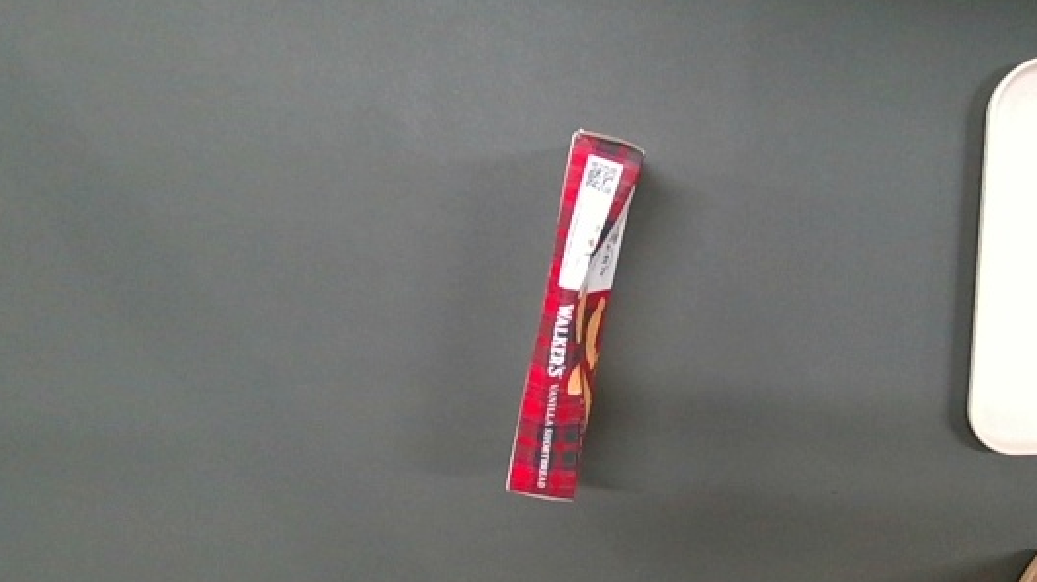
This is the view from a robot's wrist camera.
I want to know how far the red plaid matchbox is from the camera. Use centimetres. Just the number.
40.0
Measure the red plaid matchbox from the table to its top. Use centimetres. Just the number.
11.3
